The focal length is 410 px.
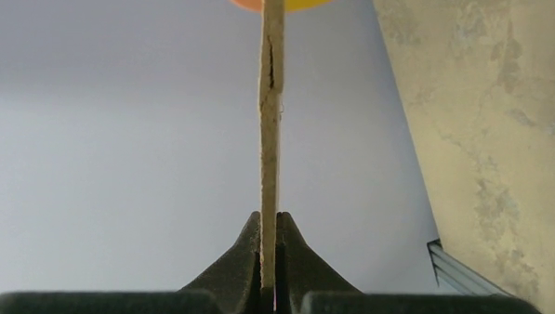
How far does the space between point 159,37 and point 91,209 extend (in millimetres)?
320

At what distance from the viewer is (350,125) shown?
2.398ft

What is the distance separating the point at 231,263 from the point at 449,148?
1.843ft

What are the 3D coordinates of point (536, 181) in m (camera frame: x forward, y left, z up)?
(0.426, -0.275, -0.026)

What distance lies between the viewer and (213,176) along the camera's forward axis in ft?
2.353

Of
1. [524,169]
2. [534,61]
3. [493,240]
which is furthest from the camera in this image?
[493,240]

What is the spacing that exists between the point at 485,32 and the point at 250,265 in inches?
17.22

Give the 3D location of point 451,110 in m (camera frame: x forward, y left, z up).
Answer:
(0.551, -0.235, 0.063)

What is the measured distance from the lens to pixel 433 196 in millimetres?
698

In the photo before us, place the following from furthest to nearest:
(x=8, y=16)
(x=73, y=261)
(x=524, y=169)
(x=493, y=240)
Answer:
1. (x=73, y=261)
2. (x=8, y=16)
3. (x=493, y=240)
4. (x=524, y=169)

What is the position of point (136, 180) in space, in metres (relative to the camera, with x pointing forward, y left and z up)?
(0.703, 0.248, -0.042)

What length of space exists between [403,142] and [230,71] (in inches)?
13.27

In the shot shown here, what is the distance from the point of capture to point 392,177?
75.1cm

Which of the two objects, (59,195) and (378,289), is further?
(378,289)

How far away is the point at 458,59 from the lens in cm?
49.5

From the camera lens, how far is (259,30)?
69.7 cm

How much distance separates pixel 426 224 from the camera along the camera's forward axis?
77.1cm

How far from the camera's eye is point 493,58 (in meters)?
0.433

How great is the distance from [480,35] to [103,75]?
1.846ft

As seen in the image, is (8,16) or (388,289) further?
(388,289)

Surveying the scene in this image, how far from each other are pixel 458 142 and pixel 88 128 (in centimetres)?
58.6

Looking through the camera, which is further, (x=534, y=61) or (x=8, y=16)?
(x=8, y=16)

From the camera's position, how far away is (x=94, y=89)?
0.679 metres
